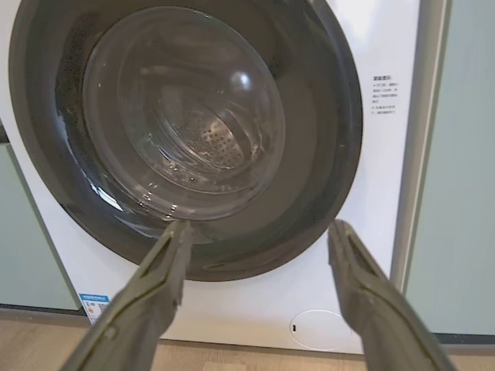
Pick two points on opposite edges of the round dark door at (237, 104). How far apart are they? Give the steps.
Physical size ≈ 47.9 cm
Opposite edges: (13, 104), (360, 104)
Size in the image = 360 − 13 = 347 px
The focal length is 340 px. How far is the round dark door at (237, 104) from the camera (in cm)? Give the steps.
Depth = focal length × physical size / size in the image = 340 × 47.9 / 347 = 46.9 cm
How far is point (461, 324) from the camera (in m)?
0.598
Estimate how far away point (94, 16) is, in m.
0.434
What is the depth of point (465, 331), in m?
0.605
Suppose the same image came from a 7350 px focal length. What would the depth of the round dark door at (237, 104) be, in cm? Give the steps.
Depth = focal length × physical size / size in the image = 7350 × 47.9 / 347 = 1014.6 cm
